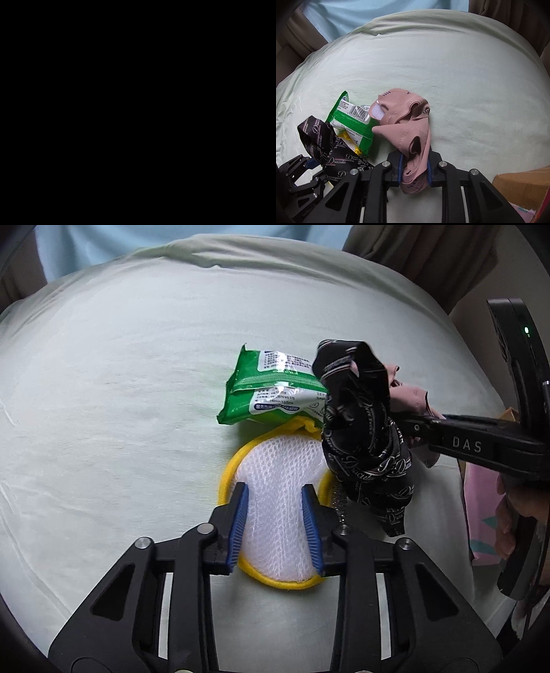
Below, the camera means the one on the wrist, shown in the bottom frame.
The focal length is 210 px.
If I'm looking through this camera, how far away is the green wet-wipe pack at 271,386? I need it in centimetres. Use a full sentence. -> The green wet-wipe pack at 271,386 sits 12.7 centimetres from the camera.
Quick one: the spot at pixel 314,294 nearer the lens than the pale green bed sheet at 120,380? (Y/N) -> N
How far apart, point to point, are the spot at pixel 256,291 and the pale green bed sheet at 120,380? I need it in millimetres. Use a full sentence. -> As the crow flies, the spot at pixel 256,291 to the pale green bed sheet at 120,380 is 198 millimetres.
